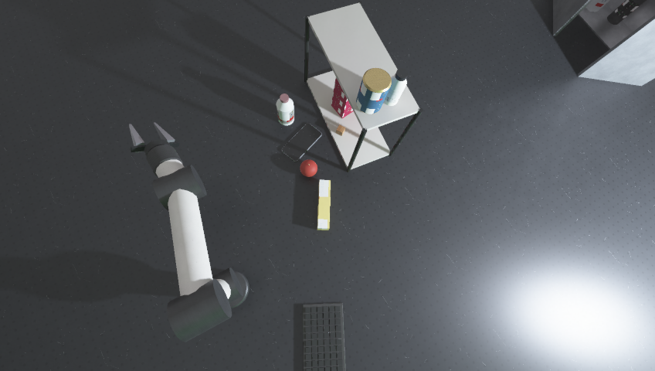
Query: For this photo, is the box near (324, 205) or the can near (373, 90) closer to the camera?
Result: can
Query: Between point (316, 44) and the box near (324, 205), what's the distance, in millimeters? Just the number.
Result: 714
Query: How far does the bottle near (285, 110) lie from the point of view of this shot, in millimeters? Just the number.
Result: 1104
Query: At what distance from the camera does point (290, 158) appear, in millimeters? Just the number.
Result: 1157
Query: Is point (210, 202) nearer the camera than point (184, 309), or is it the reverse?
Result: point (184, 309)
